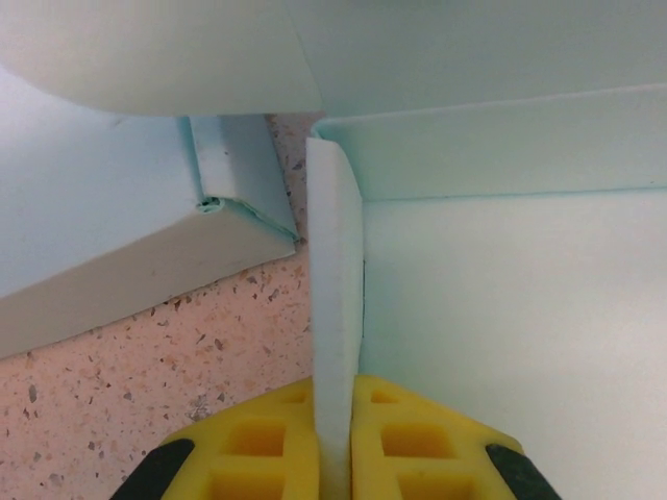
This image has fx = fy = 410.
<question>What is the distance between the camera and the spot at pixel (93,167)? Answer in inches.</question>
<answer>roughly 3.4 inches</answer>
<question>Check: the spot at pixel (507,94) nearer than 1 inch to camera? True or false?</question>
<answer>false</answer>
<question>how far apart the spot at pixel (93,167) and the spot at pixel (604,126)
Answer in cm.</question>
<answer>roughly 10.0 centimeters</answer>
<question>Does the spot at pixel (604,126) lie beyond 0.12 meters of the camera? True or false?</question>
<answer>false</answer>
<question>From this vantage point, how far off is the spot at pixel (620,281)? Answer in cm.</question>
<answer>roughly 9.0 centimeters</answer>
